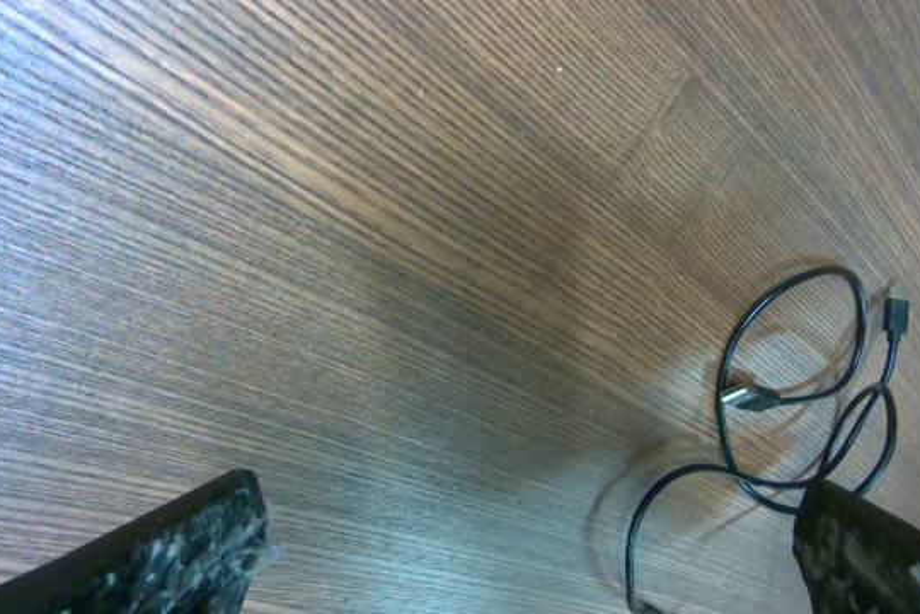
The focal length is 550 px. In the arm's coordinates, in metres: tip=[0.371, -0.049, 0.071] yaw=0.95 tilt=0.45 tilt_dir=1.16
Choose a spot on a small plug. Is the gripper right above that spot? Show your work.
Small plug: pixel (748, 398)
Where the gripper would land: (412, 328)
Offset right in the image ≈ 0.149 m
Offset up in the image ≈ -0.061 m
Image right, in the arm's axes = (cos(yaw), sin(yaw)) = (cos(0.95), sin(0.95)) = (0.582, 0.813)
Image up, in the arm's axes = (-sin(yaw), cos(yaw)) = (-0.813, 0.582)
Move = offset right * image right + offset up * image up = 0.149 * (0.582, 0.813) + (-0.061) * (-0.813, 0.582) = (0.136, 0.086) m
New position = tip + move = (0.371, -0.049) + (0.136, 0.086) = (0.507, 0.037) m
Distance to move = sqrt(0.136^2 + 0.086^2) = 0.161 m
Lined up (within 0.02 m)? 0.161 >= 0.02, so no
